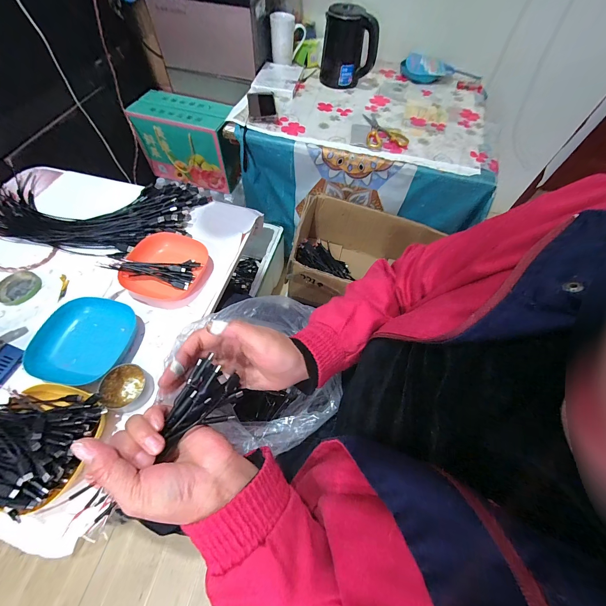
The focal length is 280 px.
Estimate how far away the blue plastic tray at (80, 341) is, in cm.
43.4
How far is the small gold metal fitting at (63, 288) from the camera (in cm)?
49.8
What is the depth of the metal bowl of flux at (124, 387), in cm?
40.1
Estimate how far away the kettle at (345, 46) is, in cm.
83.3
